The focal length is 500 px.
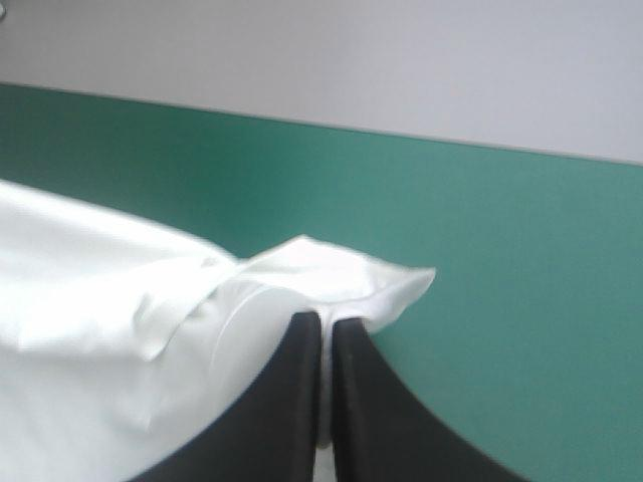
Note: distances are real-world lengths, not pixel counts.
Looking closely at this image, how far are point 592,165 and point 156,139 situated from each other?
0.50m

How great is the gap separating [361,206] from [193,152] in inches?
8.35

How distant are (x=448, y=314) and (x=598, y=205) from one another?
0.20m

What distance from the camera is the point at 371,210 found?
53.1 centimetres

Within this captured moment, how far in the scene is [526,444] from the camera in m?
0.41

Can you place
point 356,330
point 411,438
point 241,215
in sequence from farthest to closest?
point 241,215
point 356,330
point 411,438

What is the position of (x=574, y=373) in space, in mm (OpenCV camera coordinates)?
(219, 134, 432)

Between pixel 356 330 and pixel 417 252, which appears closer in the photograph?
pixel 356 330

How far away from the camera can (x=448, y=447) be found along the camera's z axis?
67 millimetres

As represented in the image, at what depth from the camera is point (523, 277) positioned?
0.48 m

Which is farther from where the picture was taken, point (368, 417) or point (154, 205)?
point (154, 205)

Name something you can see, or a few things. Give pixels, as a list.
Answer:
- T-shirt (132, 332)

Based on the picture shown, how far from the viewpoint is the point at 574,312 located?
1.505ft

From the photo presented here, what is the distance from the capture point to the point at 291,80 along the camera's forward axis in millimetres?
639

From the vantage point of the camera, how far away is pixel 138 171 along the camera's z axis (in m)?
0.58

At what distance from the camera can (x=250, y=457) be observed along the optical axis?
6.4 cm

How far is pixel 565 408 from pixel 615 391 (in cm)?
4.6

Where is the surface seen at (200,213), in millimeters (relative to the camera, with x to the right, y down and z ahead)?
(-131, -5, 544)
